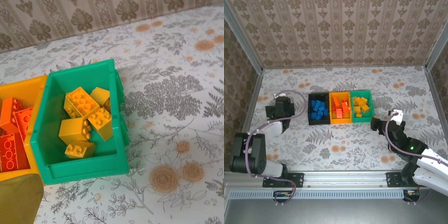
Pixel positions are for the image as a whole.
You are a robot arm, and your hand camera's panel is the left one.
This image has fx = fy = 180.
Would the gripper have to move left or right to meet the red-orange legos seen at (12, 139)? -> Should be left.
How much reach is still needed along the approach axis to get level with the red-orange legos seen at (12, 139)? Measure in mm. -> Approx. 179 mm.
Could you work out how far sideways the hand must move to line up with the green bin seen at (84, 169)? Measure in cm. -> That's 6.1 cm to the left.
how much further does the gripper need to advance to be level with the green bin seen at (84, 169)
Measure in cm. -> It's 11.9 cm.
